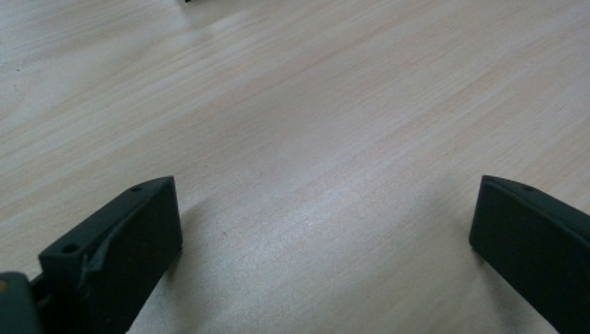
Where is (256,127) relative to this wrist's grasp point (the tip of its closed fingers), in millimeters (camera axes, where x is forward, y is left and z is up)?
(7, 25, 23)

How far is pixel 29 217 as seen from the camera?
0.10 m

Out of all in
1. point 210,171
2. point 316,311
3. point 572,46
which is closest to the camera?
point 316,311

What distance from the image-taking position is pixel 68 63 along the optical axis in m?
0.14

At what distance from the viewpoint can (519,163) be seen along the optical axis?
113mm

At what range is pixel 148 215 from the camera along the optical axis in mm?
70

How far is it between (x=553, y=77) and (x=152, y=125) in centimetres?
17.3

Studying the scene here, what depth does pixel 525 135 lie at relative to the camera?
0.390 feet

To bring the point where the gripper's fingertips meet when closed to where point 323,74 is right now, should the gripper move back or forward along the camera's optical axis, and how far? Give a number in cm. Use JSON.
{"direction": "forward", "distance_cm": 1.9}

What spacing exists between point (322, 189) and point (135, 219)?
6.2 cm

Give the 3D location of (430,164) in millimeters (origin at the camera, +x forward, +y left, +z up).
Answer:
(113, -51, 1)

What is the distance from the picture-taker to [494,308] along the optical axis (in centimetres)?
9.1

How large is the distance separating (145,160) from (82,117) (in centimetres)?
3.6

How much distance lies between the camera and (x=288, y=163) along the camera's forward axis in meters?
0.11

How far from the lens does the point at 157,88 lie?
0.13 m

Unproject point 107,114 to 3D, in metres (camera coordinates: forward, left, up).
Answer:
(0.122, 0.076, 0.021)

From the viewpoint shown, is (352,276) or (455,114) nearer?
(352,276)

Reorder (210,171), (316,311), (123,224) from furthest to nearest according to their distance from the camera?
(210,171) > (316,311) > (123,224)

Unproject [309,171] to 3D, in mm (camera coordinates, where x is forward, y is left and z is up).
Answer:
(111, -5, -2)

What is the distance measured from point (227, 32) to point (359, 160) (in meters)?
0.09

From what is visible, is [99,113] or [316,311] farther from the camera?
[99,113]

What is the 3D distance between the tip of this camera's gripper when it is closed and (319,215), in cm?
1.3

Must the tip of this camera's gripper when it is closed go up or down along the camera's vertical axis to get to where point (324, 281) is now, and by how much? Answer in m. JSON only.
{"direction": "down", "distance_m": 0.028}

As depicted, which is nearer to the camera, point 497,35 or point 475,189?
point 475,189

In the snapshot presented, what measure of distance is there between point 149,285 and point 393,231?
74 mm

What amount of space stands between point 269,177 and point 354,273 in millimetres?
44

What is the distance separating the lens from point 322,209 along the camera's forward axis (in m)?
0.10
